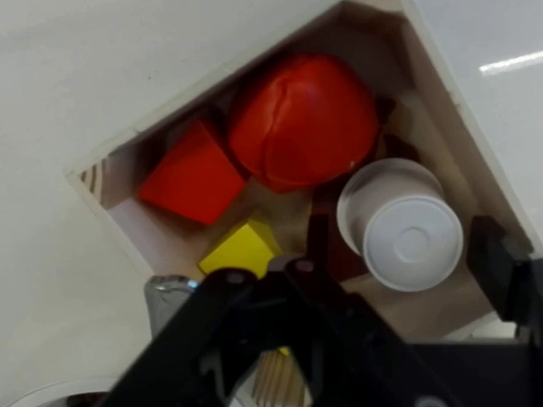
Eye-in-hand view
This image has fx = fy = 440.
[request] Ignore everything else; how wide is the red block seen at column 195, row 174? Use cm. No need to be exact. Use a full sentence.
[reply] In reality, the red block seen at column 195, row 174 is 3 cm wide.
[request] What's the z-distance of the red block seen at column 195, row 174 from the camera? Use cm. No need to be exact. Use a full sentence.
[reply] Relative to the camera, the red block seen at column 195, row 174 sits at a depth of 17 cm.
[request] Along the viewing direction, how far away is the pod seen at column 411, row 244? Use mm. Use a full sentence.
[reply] From the viewpoint of this photo, the pod seen at column 411, row 244 is 159 mm away.
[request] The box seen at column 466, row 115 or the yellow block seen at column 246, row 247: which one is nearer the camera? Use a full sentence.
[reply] Of the box seen at column 466, row 115 and the yellow block seen at column 246, row 247, the one in front from the camera's view is the box.
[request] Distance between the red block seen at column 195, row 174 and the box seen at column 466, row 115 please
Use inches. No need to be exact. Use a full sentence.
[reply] The distance from the red block seen at column 195, row 174 to the box seen at column 466, row 115 is 4 in.
